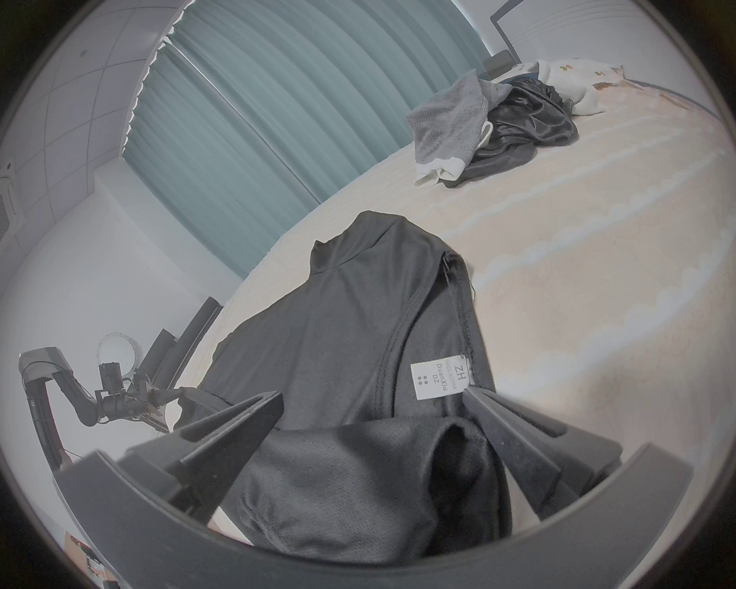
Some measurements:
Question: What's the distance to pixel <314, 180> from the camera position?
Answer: approx. 1.47 meters

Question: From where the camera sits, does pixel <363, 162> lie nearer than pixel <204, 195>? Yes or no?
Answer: yes

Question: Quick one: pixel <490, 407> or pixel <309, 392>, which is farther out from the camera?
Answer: pixel <309, 392>

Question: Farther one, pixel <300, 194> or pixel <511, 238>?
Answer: pixel <300, 194>

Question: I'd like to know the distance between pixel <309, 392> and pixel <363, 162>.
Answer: approx. 1.60 meters

